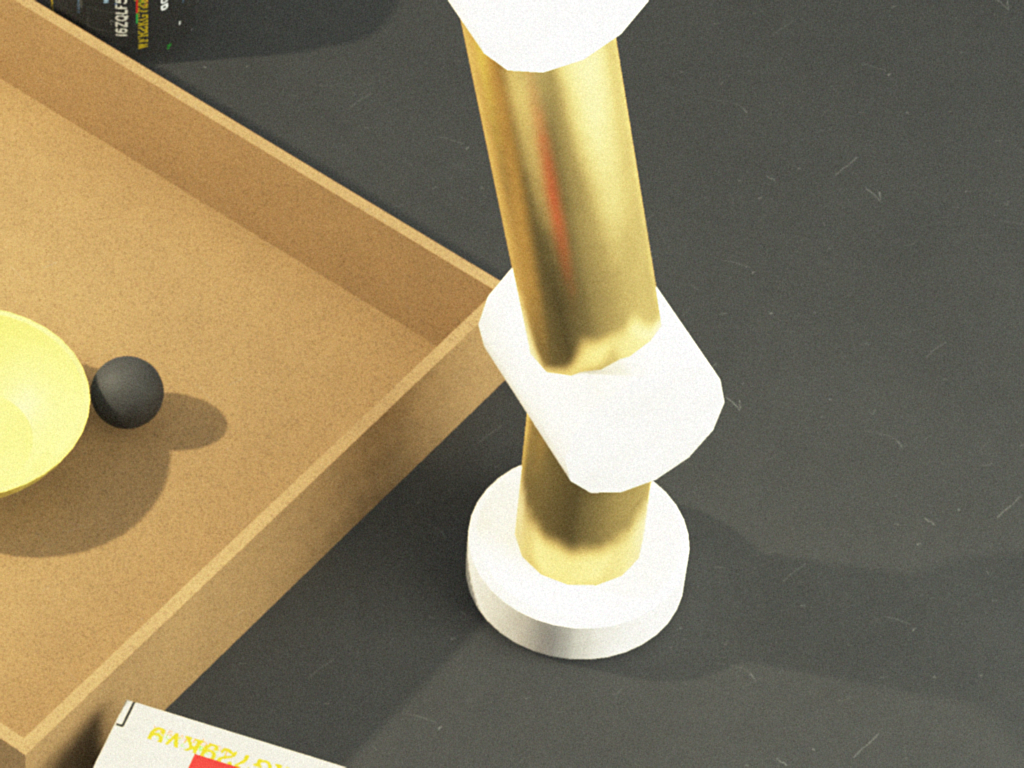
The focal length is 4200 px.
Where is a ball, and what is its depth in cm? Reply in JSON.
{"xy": [127, 392], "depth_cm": 225.9}
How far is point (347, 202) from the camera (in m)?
2.311
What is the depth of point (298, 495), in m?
2.174
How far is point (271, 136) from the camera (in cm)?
244.2
